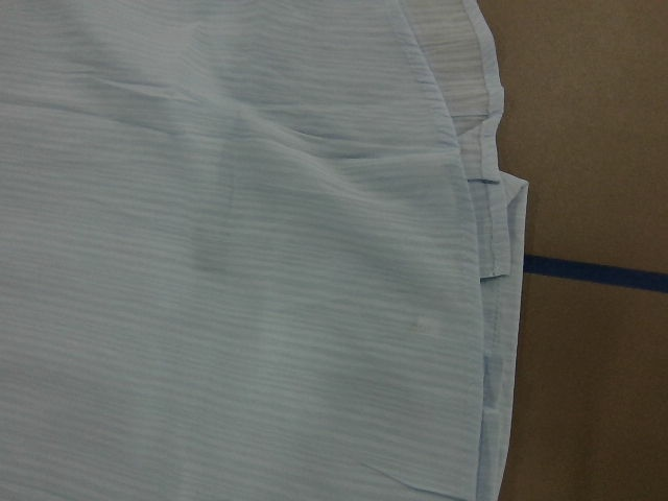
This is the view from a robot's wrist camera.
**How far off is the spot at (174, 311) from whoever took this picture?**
About 28.0 cm.

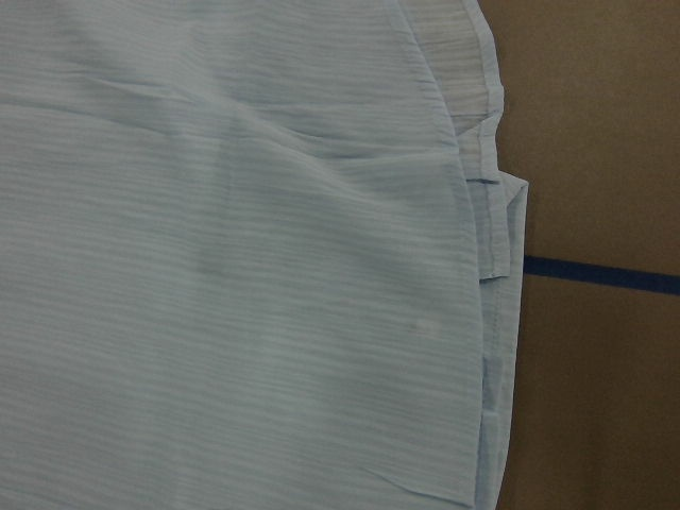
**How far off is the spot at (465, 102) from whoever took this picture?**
About 28.0 cm.

